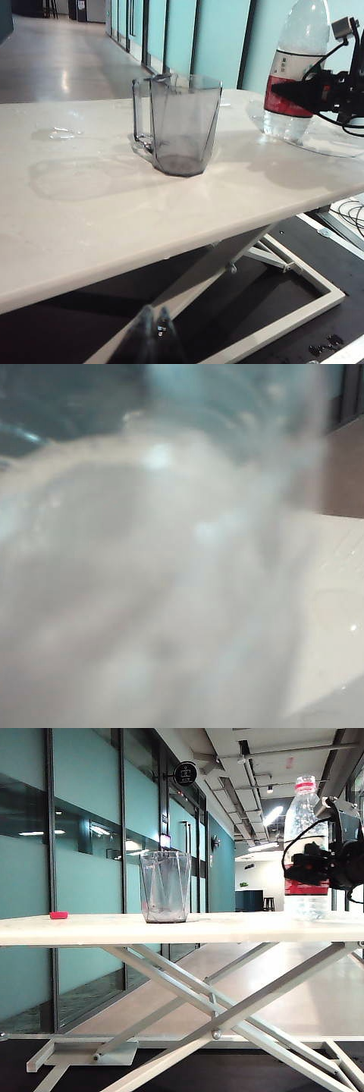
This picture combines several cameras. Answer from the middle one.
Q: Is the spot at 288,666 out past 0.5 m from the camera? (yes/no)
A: no
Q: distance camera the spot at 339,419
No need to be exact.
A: 3.10 m
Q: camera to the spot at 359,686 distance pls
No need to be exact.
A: 0.19 m
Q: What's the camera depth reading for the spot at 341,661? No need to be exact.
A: 0.20 m
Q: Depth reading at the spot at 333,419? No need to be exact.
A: 3.04 m
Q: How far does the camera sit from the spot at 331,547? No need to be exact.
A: 0.29 m
